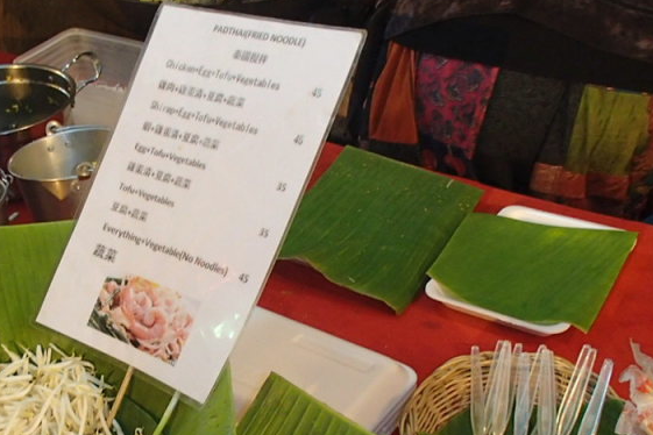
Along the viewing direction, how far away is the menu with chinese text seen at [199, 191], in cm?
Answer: 77.3 centimetres
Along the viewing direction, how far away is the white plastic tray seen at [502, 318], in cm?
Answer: 109.1 centimetres
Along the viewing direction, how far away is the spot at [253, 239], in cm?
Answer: 74.7 centimetres
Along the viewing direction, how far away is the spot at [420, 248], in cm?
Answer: 120.4 centimetres
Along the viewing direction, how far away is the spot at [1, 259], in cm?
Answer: 89.0 centimetres
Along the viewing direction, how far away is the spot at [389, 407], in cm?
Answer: 94.5 centimetres
